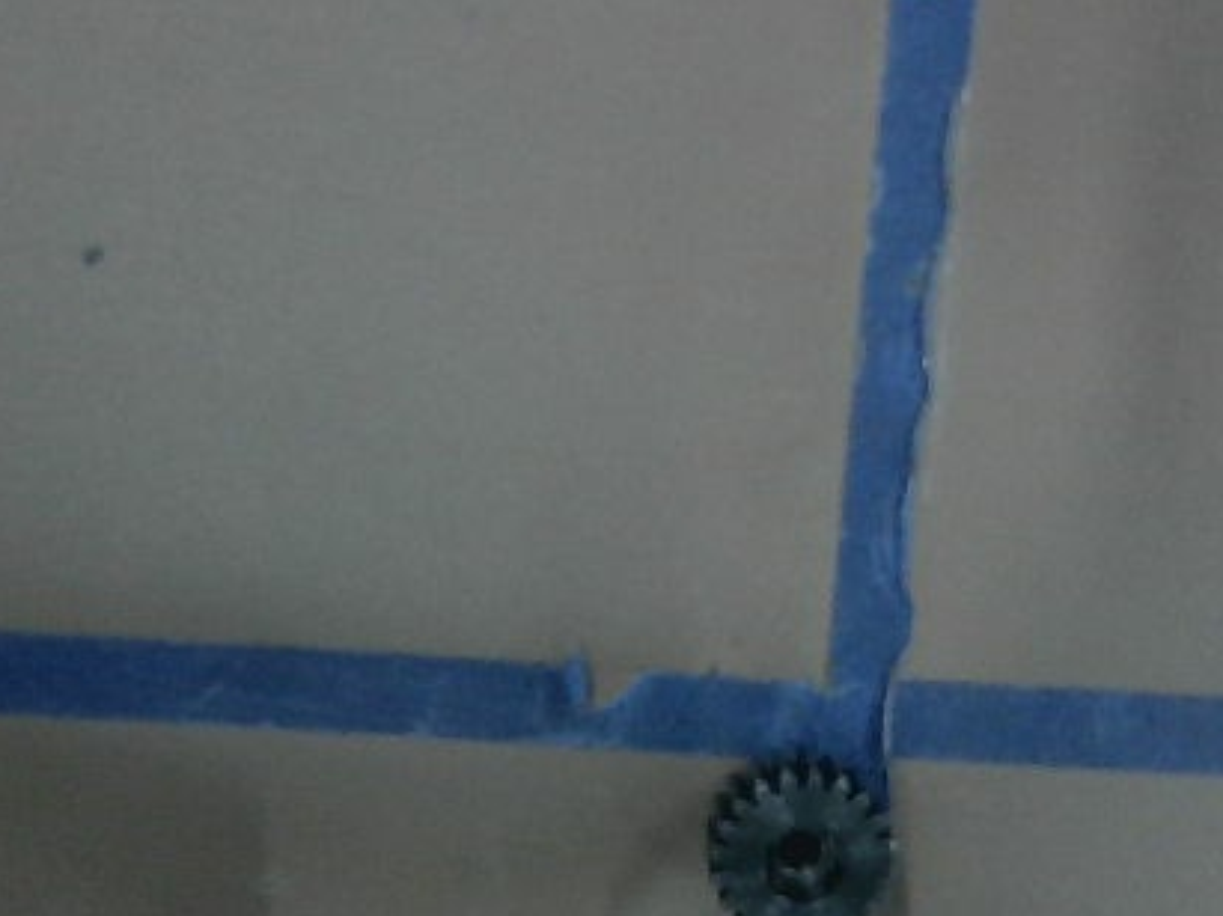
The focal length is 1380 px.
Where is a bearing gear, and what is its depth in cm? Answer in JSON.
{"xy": [801, 840], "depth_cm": 16.5}
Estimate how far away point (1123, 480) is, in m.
0.17
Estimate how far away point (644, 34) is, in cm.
15.7
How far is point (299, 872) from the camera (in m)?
0.17
